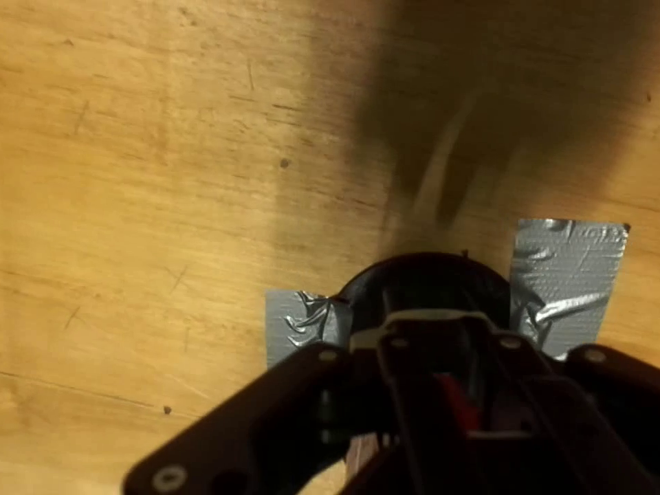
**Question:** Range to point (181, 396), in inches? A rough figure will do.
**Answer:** about 11 in

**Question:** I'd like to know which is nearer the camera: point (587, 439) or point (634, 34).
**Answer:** point (587, 439)

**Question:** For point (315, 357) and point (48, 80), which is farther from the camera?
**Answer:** point (48, 80)

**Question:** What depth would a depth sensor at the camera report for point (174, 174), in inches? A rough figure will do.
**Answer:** about 9 in

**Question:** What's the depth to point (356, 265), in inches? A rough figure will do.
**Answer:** about 10 in

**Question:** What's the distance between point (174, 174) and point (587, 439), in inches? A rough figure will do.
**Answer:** about 8 in

